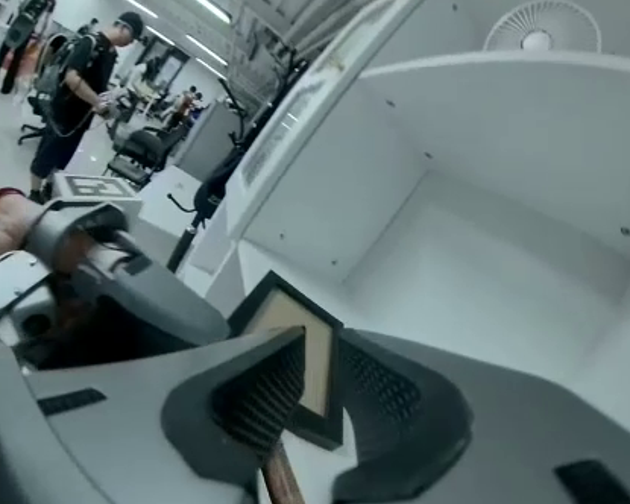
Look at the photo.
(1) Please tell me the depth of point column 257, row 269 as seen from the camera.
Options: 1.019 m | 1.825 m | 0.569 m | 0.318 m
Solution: 0.318 m
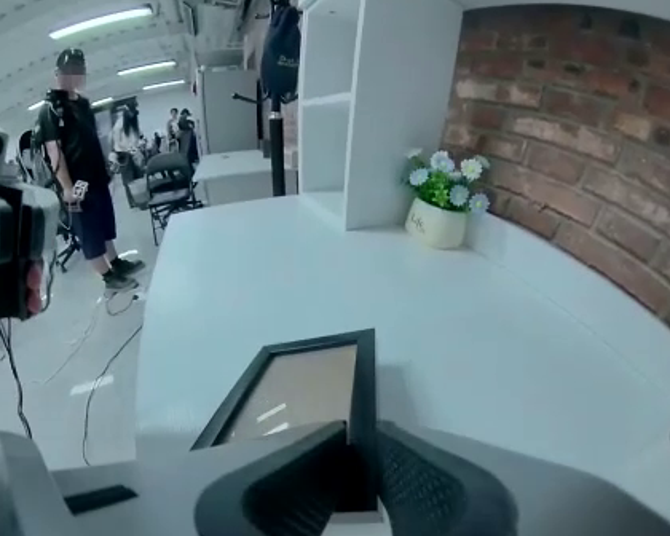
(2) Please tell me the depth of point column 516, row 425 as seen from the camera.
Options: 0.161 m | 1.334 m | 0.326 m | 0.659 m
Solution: 0.161 m
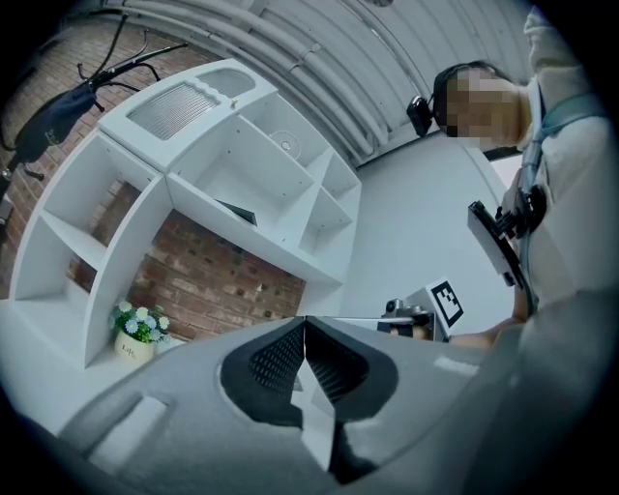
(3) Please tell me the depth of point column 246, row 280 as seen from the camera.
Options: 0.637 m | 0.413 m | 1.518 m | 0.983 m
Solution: 0.637 m
